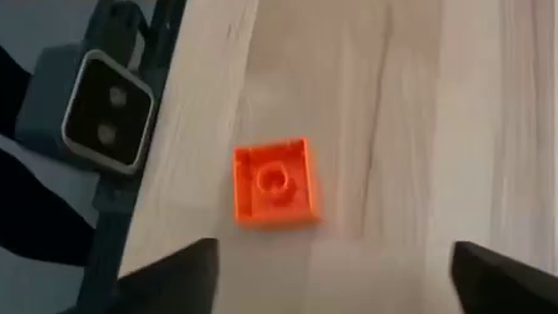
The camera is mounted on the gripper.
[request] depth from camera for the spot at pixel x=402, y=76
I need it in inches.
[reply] 7.4 inches
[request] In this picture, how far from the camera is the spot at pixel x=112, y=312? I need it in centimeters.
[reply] 6.3 centimeters
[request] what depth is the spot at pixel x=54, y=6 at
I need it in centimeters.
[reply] 147.8 centimeters
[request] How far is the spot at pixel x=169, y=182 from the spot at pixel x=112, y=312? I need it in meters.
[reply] 0.149 meters
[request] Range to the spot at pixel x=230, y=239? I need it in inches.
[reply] 7.4 inches
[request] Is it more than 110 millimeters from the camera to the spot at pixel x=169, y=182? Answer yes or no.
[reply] Yes
